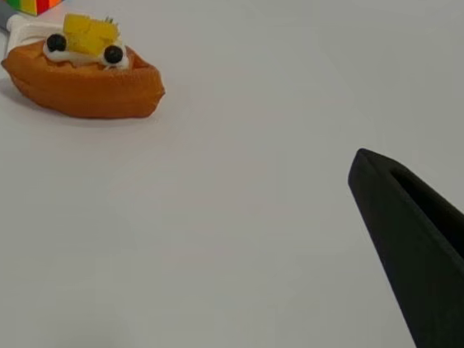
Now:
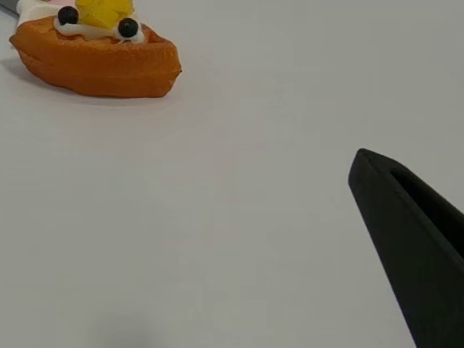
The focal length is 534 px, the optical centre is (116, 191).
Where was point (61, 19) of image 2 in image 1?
[50, 46]
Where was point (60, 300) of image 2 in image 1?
[54, 322]
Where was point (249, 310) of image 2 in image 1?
[224, 328]
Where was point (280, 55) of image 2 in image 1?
[260, 70]
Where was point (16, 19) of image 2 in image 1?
[7, 37]
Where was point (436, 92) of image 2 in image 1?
[405, 107]
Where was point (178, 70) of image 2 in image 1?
[161, 92]
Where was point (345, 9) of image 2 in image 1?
[324, 20]
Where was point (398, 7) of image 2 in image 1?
[374, 16]
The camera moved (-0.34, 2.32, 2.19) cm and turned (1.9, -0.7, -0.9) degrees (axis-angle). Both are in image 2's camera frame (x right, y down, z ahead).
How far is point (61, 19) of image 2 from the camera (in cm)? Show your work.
In image 1: (50, 46)
Lens distortion: small
With the camera's turn undone = (50, 46) rotated by (-1.9, 0.7, 0.9) degrees = (59, 64)
Parallax in y = 64 - 19 = 45 px
Pixels from centre = 64 - 191 = -127 px
Depth = (focal length * move down - pixels from centre * move ahead) / parallax = (534 * 2.32 - (-127) * 2.19) / 45 = (1238.88 - (-278.13)) / 45 = 1517.01 / 45 = 33.7 cm
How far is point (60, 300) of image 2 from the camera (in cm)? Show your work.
In image 1: (54, 322)
Lens distortion: small
With the camera's turn undone = (54, 322) rotated by (-1.9, 0.7, 0.9) degrees = (58, 340)
Parallax in y = 340 - 300 = 40 px
Pixels from centre = 340 - 191 = 149 px
Depth = (focal length * move down - pixels from centre * move ahead) / parallax = (534 * 2.32 - 149 * 2.19) / 40 = (1238.88 - 326.31) / 40 = 912.57 / 40 = 22.8 cm
